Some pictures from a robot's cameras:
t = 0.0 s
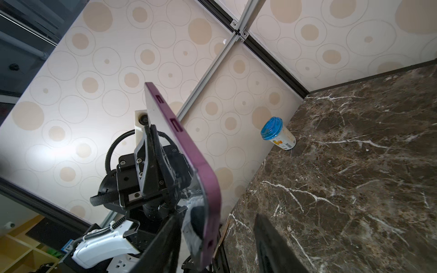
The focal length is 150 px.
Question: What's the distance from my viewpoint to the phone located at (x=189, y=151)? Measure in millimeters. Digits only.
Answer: 70

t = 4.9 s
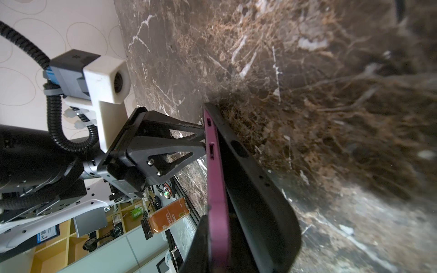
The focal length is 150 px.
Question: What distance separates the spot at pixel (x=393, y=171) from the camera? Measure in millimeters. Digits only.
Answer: 72

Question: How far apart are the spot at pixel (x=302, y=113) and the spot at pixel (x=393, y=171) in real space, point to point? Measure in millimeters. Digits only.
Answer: 49

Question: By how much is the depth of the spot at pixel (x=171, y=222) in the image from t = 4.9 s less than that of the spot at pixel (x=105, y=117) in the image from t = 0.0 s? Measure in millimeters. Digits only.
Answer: 285

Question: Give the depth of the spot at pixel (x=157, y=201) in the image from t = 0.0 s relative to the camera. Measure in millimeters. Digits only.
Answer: 228

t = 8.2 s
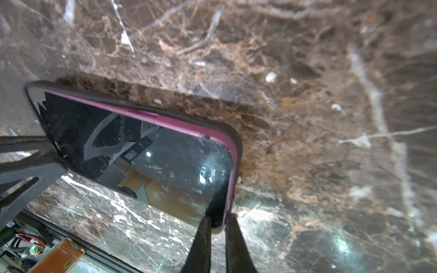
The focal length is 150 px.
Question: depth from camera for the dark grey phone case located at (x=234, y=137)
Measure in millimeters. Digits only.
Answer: 76

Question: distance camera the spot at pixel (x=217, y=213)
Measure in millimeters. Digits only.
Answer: 94

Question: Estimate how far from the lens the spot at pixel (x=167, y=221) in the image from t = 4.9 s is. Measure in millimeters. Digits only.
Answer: 349

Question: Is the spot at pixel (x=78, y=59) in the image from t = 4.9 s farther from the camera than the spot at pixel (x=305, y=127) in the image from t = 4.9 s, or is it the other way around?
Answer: spot at pixel (x=78, y=59) in the image from t = 4.9 s

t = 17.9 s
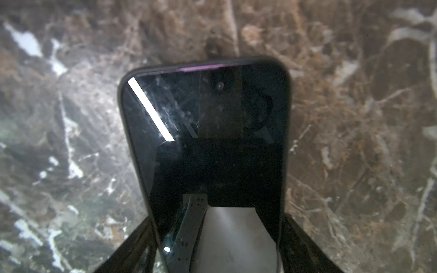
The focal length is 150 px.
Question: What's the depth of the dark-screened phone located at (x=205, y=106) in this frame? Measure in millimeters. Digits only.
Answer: 79

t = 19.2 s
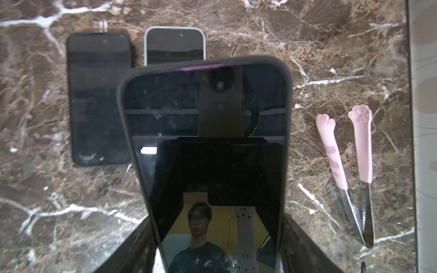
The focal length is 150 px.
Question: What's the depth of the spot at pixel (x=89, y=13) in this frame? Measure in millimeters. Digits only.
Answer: 192

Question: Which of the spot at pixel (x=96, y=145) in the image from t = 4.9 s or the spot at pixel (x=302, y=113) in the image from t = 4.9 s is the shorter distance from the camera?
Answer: spot at pixel (x=302, y=113) in the image from t = 4.9 s

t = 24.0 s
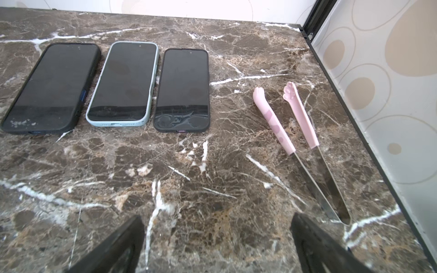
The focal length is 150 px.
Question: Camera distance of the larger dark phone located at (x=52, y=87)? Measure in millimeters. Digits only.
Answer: 204

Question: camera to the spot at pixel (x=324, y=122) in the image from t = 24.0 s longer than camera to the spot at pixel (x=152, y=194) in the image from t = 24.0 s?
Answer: yes

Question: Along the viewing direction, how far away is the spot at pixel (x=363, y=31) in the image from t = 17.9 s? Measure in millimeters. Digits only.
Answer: 75

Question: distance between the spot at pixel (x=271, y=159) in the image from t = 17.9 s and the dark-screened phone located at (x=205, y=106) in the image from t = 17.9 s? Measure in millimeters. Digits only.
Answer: 48

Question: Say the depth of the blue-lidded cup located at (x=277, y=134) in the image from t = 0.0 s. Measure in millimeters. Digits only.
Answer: 544

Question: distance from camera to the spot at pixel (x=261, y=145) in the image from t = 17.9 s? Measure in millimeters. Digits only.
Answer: 87

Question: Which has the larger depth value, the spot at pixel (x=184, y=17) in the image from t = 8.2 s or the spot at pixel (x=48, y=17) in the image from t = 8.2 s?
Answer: spot at pixel (x=48, y=17) in the image from t = 8.2 s

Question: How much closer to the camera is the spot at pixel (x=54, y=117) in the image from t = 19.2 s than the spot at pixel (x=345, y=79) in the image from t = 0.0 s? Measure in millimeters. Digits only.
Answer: 368

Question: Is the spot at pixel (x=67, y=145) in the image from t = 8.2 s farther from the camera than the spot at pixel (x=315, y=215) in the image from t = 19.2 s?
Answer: no

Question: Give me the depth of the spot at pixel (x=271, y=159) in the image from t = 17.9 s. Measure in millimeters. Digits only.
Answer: 90

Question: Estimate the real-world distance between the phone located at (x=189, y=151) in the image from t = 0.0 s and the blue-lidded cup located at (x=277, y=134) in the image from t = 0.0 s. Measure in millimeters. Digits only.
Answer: 525

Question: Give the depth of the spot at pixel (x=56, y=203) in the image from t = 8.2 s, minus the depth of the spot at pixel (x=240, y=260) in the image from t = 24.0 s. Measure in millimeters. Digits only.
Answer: 68

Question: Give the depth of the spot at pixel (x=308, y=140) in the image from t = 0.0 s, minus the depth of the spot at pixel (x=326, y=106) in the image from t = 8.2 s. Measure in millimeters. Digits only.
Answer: 465

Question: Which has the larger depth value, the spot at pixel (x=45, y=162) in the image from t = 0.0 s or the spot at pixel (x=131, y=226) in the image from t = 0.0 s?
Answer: spot at pixel (x=45, y=162) in the image from t = 0.0 s

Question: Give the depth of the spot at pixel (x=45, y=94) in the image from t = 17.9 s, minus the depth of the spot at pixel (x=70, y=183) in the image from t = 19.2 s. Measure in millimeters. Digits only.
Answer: -118

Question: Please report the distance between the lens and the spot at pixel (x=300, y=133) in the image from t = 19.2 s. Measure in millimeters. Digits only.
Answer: 212

